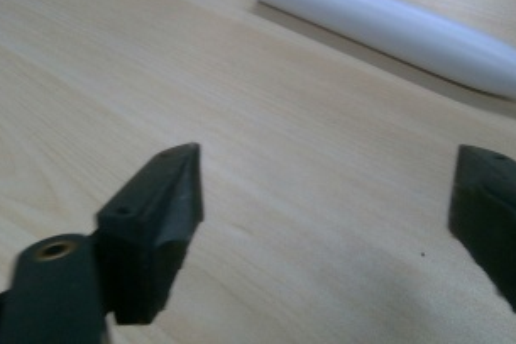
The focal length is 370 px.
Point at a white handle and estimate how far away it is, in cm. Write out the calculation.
Position in the image: (408, 31)
Endpoints: (441, 75), (461, 25)
Size in pixels = sqrt((461 - 441)^2 + (75 - 25)^2) = 54 px
Actual size: about 2.4 cm
Distance from the camera = focal length * actual size / size in pixels = 370 * 2.4 / 54 = 16.4 cm
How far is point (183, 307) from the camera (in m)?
0.133
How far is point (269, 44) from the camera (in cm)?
20.1
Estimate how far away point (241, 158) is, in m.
0.165
